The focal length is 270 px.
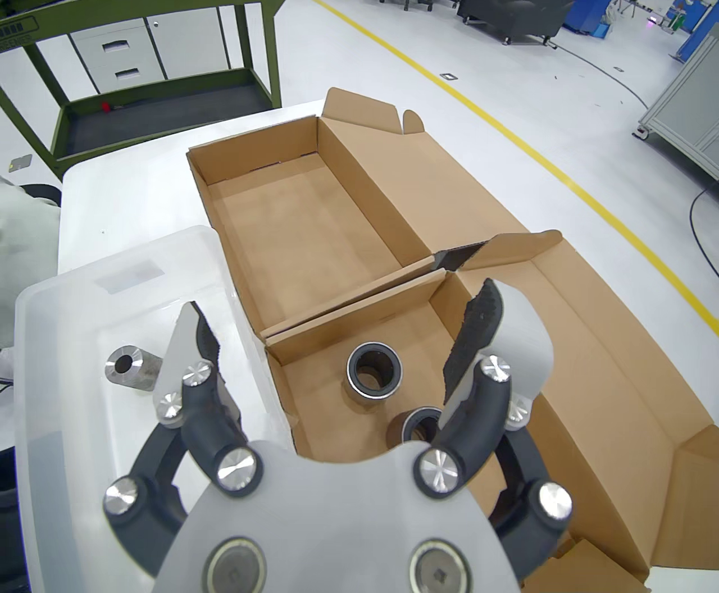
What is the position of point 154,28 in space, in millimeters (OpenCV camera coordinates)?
(-1028, -1338, 1261)

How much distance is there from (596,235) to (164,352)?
176.7cm

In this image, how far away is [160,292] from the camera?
324 mm

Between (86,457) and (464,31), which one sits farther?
(464,31)

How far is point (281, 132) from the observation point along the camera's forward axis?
428 mm

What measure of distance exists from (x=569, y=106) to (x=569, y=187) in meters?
1.088

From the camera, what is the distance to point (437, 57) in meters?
2.146

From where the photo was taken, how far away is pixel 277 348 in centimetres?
26.8

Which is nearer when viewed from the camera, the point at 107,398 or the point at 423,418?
the point at 423,418

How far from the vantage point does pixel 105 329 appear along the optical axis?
32.0 cm

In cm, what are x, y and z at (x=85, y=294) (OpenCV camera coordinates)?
(-28.3, 0.9, 27.1)

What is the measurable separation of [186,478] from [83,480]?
10.8cm

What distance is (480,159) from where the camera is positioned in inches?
57.94

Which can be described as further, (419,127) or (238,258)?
(419,127)

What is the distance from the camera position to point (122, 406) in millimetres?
282

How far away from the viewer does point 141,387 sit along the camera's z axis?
0.275 metres

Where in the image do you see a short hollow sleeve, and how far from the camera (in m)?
[129,369], 0.255 m

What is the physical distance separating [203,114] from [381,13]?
299.5 centimetres
